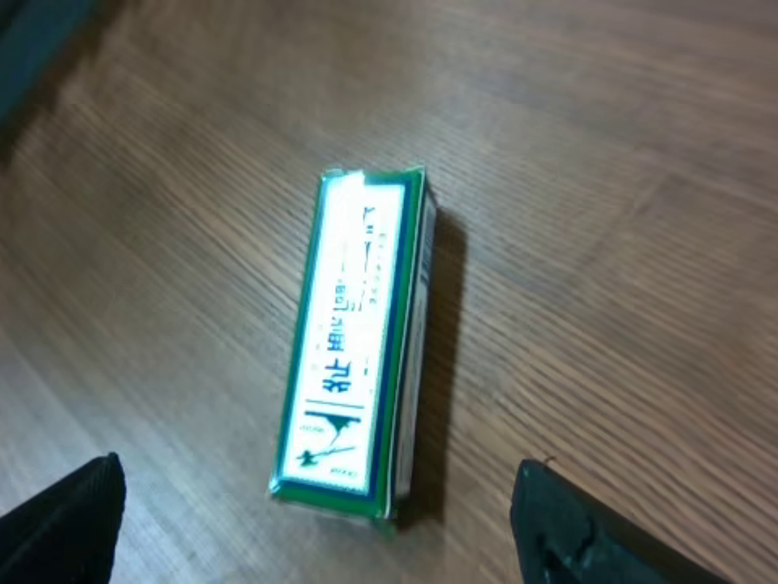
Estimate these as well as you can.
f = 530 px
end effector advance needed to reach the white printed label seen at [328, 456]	31 mm.
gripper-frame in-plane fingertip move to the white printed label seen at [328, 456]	3 mm to the right and 22 mm down.
